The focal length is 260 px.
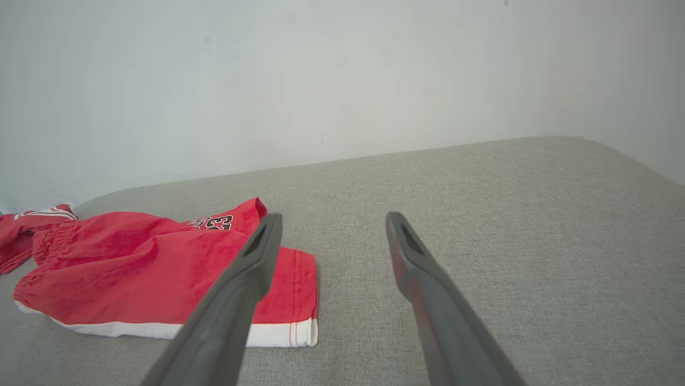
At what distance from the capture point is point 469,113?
21.22 inches

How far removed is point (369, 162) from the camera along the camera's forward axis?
1.416ft

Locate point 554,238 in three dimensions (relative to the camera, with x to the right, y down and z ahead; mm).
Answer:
(194, 43, 232)

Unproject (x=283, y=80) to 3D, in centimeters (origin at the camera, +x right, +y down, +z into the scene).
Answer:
(-11.9, -22.8, 53.5)

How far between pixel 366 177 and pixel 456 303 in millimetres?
316

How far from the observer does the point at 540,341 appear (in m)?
0.167

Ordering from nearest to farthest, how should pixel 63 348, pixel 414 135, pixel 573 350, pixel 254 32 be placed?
pixel 573 350
pixel 63 348
pixel 254 32
pixel 414 135

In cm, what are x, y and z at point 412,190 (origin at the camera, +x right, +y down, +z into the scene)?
(9.0, -0.2, 32.9)

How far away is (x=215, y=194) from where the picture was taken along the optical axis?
1.366ft

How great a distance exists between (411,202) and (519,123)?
40.4cm

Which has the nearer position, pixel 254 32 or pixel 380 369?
pixel 380 369

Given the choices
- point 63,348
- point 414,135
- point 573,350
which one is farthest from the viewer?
point 414,135

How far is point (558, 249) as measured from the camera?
22.1 cm

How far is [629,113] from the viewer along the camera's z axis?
19.84 inches

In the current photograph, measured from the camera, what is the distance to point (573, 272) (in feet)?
0.660

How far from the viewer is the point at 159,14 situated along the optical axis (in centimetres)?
49.3

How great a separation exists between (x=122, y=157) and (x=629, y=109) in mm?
1164

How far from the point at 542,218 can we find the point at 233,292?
29.5cm

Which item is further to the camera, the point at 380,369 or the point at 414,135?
the point at 414,135

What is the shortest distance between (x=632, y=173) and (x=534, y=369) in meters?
0.309

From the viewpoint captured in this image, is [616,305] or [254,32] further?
[254,32]

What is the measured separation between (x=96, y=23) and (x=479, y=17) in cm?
75.4

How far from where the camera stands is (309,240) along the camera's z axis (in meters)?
0.278
